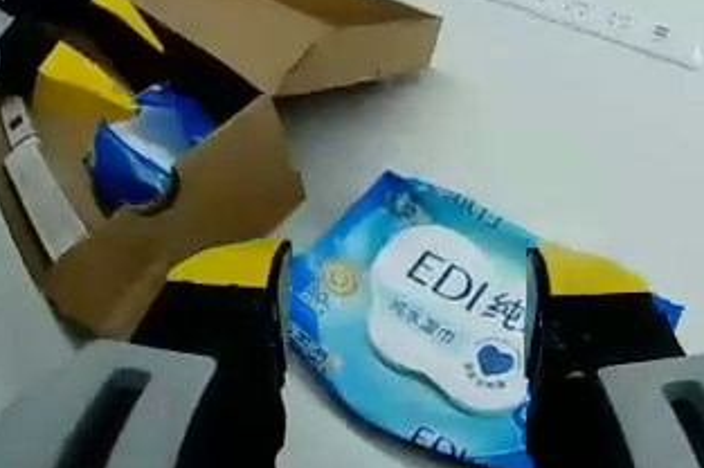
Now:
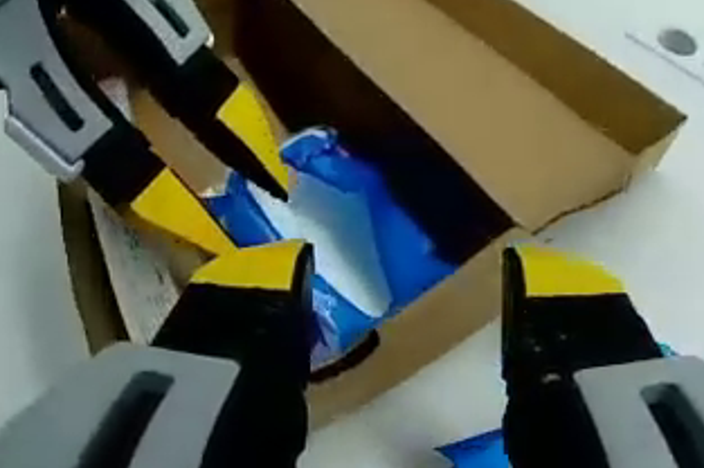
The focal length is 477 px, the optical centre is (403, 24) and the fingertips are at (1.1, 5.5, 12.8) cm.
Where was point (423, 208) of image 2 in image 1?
[221, 111]
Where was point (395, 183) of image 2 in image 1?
[207, 104]
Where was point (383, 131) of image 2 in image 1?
[201, 76]
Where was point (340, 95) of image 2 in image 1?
[168, 56]
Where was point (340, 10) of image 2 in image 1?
[171, 3]
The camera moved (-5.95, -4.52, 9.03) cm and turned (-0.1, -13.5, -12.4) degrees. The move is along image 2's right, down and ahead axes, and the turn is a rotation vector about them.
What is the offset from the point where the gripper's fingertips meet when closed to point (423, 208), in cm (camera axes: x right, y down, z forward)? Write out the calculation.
Same point in image 1: (221, 111)
Lens distortion: small
Without the rotation = (221, 111) rotated by (0.1, 13.5, 12.4) degrees = (327, 78)
Disparity in y = 78 − 208 = -130 px
Pixels from centre = 78 − 24 = 54 px
Depth = (focal length × move down − pixels from centre × move ahead) ÷ disparity = (477 × (-4.52) − 54 × 9.03) ÷ (-130) = (-2156.04 − 487.62) ÷ (-130) = -2643.66 ÷ (-130) = 20.3 cm
Right of the camera ≈ 0.9 cm
Down from the camera ≈ 8.3 cm
From the fingertips = (right, down, depth) − fingertips = (0.9, 8.3, 20.3) − (1.1, 5.5, 12.8) = (-0.2, 2.8, 7.5) cm
Between the fingers? no
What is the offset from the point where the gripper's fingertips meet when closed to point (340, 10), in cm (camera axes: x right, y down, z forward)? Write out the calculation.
Same point in image 1: (171, 3)
Lens distortion: too large to triangulate
Depth by eye ≈ 29.4 cm
Right of the camera = (x − centre x) × depth ÷ focal length = (340 − 403) × 29.4 ÷ 477 = -3.9 cm
Down from the camera = (y − centre y) × depth ÷ focal length = (10 − 24) × 29.4 ÷ 477 = -0.9 cm
From the fingertips = (right, down, depth) − fingertips = (-3.9, -0.9, 29.4) − (1.1, 5.5, 12.8) = (-5.0, -6.4, 16.6) cm
Between the fingers? no
